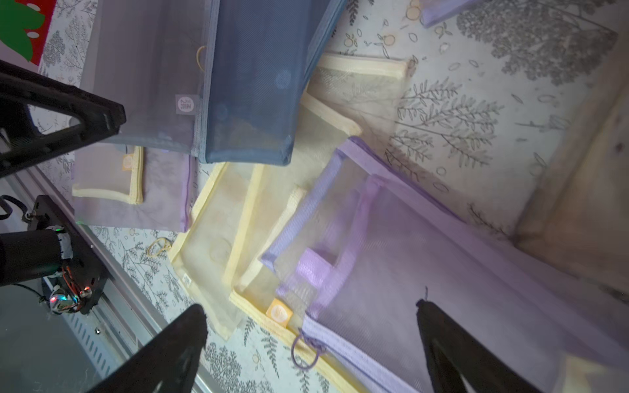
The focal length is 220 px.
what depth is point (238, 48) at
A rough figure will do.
21 cm

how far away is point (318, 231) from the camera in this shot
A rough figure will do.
18 cm

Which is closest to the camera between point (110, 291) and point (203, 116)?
point (203, 116)

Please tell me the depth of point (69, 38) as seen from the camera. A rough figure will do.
35 cm

